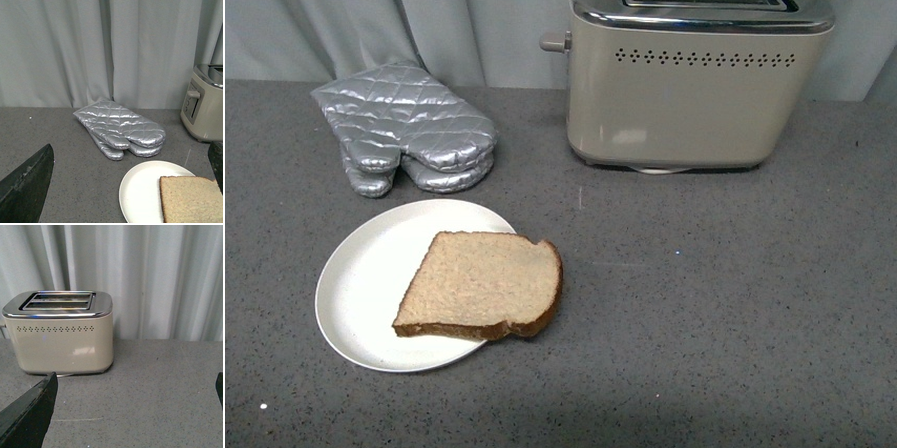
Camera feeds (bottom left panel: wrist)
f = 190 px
<question>how far from the toaster @ x=60, y=339 are the gripper tips right now
Roughly is fine. Use a full sentence.</question>
<answer>The Euclidean distance from the gripper fingertips to the toaster @ x=60, y=339 is 364 millimeters.</answer>
